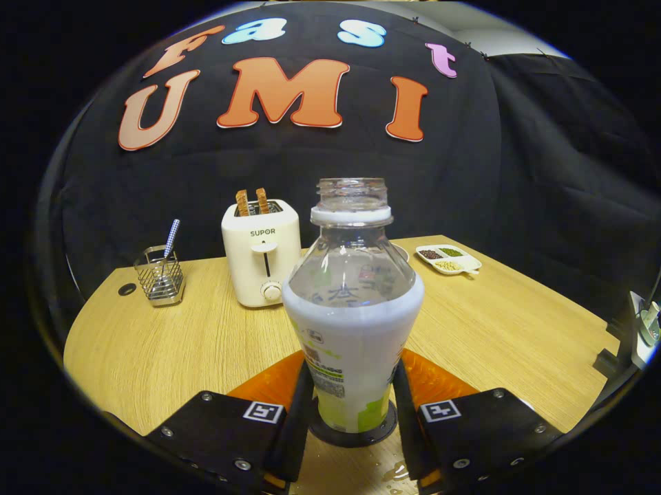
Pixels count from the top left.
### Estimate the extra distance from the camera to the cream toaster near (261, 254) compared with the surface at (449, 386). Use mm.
208 millimetres

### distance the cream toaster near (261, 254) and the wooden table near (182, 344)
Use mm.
186 millimetres

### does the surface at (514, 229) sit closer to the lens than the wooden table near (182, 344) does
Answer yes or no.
no

